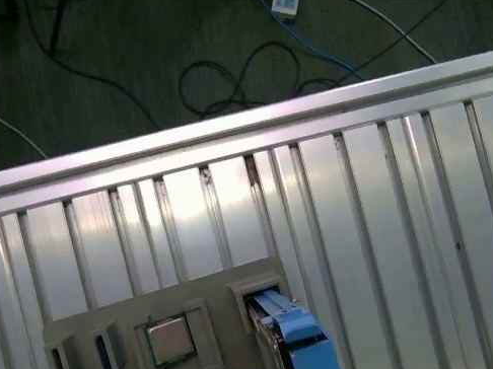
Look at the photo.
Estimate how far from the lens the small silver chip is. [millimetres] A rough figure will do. 322 mm.
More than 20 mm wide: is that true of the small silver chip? Yep.
